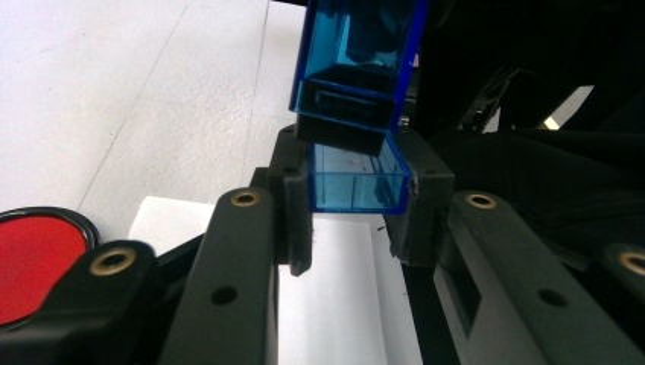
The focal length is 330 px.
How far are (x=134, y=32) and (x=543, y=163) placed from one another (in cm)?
39.9

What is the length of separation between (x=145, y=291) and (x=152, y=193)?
173 millimetres

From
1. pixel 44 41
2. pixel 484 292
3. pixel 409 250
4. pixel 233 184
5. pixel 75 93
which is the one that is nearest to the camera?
pixel 484 292

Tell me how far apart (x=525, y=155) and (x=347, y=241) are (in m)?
0.188

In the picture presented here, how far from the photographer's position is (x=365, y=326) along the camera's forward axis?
184 millimetres

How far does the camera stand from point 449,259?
3.28 inches

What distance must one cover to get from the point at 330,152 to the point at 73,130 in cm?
22.1

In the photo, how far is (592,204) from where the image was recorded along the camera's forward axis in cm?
25.1

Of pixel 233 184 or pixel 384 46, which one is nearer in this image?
pixel 384 46

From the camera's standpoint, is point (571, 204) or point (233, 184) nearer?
point (233, 184)

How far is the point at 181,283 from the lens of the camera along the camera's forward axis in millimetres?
69

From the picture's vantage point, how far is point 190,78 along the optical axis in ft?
0.970

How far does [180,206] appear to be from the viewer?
20.7 centimetres

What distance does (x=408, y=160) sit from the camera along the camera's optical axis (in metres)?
0.093

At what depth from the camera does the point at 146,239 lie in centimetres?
18.8

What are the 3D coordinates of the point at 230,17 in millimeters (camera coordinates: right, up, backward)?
(-108, 193, -384)

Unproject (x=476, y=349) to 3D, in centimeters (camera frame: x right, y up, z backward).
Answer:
(3.1, -3.3, -6.5)

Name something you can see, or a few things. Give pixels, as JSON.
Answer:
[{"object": "clear blue box", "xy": [353, 178]}]
